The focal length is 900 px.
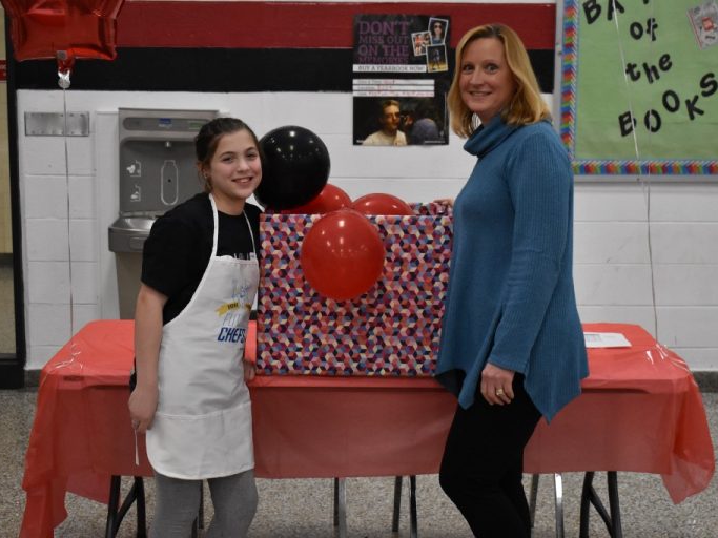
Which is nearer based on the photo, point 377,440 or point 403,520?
point 377,440

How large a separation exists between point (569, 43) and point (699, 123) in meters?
0.70

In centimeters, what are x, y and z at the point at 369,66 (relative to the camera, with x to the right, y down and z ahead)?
(5, -89, 396)

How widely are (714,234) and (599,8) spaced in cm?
117

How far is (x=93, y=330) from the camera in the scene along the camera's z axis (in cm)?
251

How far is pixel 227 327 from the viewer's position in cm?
195

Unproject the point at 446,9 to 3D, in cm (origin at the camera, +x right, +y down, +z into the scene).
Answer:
(39, -115, 396)

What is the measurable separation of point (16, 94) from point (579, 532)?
2982mm

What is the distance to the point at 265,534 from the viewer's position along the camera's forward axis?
2752 mm

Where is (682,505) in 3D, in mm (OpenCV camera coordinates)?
(1077, 788, 2976)

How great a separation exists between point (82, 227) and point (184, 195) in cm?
52

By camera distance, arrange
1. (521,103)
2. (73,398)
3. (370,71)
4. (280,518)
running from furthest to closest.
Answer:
(370,71) → (280,518) → (73,398) → (521,103)

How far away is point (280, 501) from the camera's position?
118 inches

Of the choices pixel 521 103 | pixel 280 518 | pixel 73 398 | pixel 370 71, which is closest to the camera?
pixel 521 103

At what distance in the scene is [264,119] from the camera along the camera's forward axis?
4019mm

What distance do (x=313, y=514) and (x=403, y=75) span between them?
6.48ft

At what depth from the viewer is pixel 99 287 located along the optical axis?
410 centimetres

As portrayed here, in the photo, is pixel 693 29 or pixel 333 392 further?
pixel 693 29

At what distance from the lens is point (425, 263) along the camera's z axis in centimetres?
208

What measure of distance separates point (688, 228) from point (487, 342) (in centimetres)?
268

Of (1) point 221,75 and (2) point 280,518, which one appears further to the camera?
(1) point 221,75

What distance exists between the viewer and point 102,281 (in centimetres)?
409

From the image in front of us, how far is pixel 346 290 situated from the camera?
6.55ft
